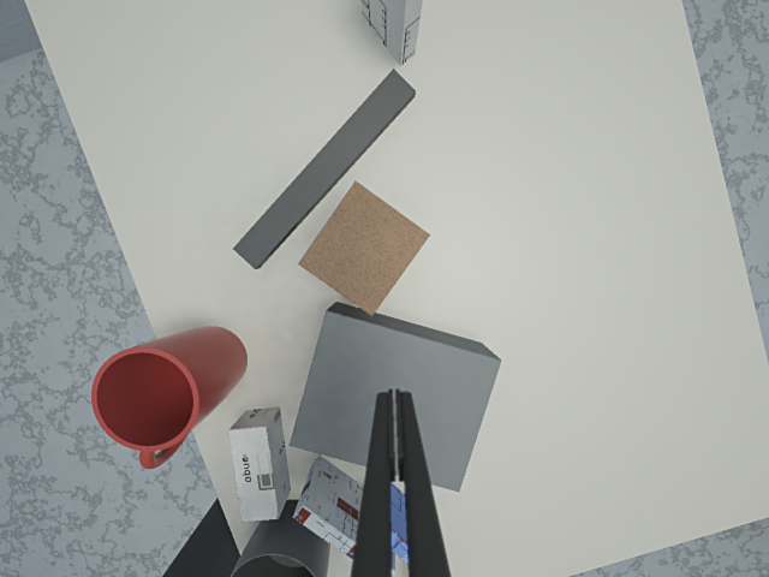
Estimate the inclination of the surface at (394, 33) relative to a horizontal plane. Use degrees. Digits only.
90
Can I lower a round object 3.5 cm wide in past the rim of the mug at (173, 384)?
Yep.
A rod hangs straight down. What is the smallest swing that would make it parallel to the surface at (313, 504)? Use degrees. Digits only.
1
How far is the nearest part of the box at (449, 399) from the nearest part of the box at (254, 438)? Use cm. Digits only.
2.4
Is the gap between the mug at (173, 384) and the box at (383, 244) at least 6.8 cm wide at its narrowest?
Yep.
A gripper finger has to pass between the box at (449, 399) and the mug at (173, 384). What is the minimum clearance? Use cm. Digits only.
6.3
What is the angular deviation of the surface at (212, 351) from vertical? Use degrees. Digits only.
2
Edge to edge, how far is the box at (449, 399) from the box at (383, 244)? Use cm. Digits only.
1.1
